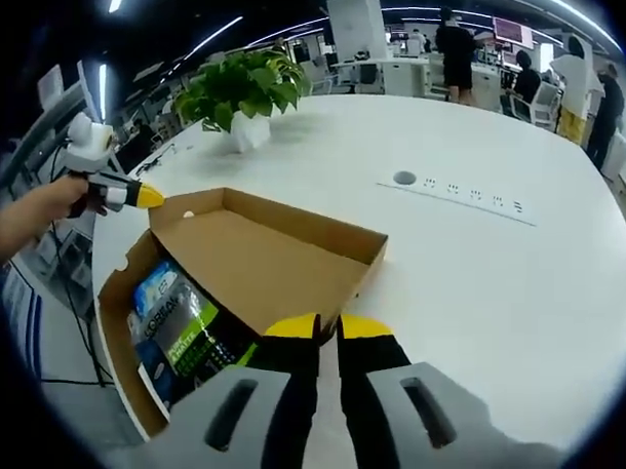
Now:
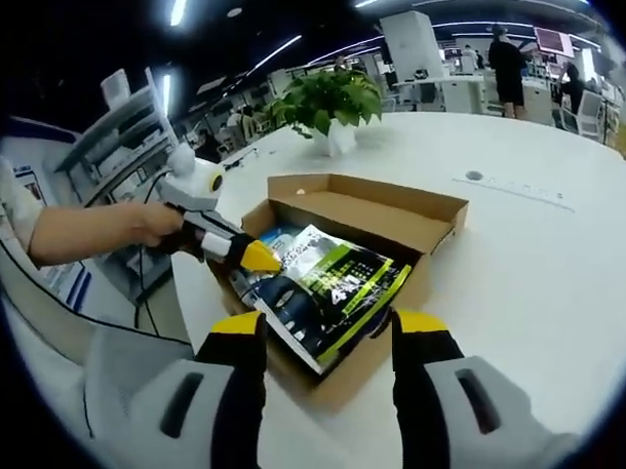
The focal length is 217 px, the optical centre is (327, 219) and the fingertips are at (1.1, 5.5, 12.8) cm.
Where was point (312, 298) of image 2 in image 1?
[178, 379]
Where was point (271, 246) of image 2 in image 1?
[157, 287]
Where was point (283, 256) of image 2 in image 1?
[158, 310]
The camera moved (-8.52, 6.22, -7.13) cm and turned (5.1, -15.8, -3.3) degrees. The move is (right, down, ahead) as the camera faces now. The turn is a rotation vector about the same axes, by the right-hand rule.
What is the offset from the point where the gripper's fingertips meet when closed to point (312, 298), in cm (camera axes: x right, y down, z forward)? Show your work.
Match in image 1: (178, 379)
Lens distortion: too large to triangulate
Estimated depth ≈ 20.2 cm
Right of the camera ≈ -1.5 cm
Down from the camera ≈ 7.7 cm
From the fingertips = (right, down, depth) - fingertips = (-1.5, 7.7, 20.2) - (1.1, 5.5, 12.8) = (-2.6, 2.2, 7.4) cm
Would closing now pinch that exact spot? no
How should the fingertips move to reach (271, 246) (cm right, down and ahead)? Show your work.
Match in image 1: (157, 287)
Lens distortion: too large to triangulate
Estimated depth ≈ 35.2 cm
Right of the camera ≈ -9.4 cm
Down from the camera ≈ 4.5 cm
From the fingertips = (right, down, depth) - fingertips = (-9.4, 4.5, 35.2) - (1.1, 5.5, 12.8) = (-10.5, -1.0, 22.4) cm
Would closing now pinch that exact spot? no
